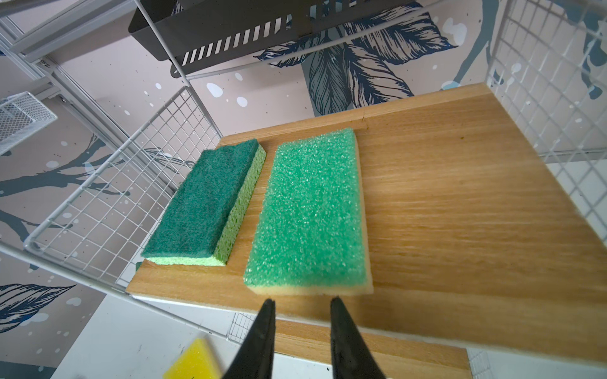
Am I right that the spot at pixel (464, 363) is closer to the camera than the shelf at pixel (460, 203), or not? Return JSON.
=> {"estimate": false}
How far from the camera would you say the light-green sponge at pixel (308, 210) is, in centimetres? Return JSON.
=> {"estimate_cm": 13.4}
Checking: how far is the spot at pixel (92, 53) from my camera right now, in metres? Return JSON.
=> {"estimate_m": 0.448}
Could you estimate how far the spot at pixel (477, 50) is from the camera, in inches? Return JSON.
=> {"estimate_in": 13.1}
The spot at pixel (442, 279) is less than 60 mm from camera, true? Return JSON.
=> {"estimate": false}
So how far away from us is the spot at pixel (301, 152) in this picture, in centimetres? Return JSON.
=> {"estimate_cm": 17.3}
